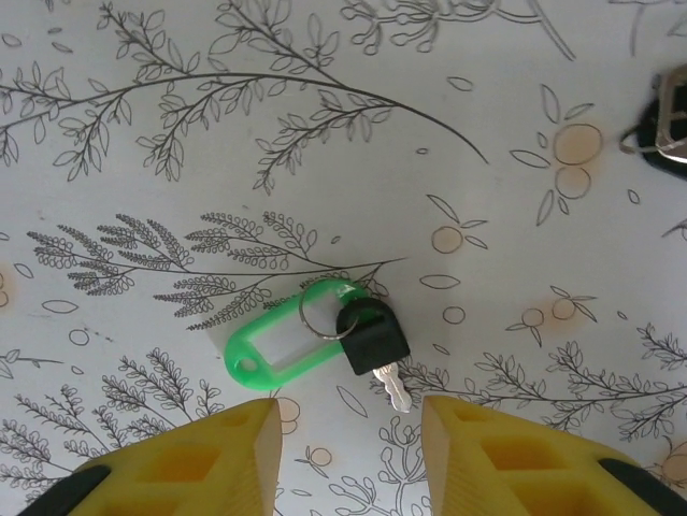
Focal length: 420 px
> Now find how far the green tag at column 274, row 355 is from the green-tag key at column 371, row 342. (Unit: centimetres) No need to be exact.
3 cm
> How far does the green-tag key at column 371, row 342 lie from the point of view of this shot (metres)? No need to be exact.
0.12 m
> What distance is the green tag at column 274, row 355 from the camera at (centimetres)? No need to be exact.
13 cm
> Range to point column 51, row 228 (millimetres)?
125 mm
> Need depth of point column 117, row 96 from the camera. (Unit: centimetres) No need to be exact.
12 cm
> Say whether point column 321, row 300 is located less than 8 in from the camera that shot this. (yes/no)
yes
